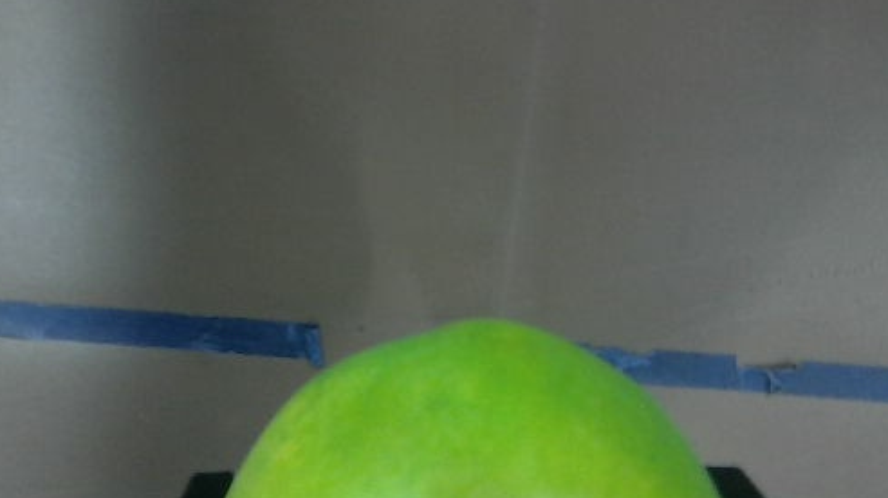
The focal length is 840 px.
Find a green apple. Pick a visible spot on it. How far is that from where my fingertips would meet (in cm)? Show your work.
Where the fingertips would meet: at (461, 494), depth: about 16.0 cm
Green apple: at (470, 471), depth: about 11.8 cm
Forward = object depth - fingertip depth = 11.8 - 16.0 = -4.2 cm
Right of the fingertips: about -0.2 cm
Down from the fingertips: about -1.8 cm
Total distance = sqrt(forward^2 + right^2 + down^2) = sqrt((-4.2)^2 + (-0.2)^2 + (-1.8)^2) = 4.6 cm
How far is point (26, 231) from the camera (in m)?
0.20
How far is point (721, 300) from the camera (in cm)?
20.2
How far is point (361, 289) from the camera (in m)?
0.20
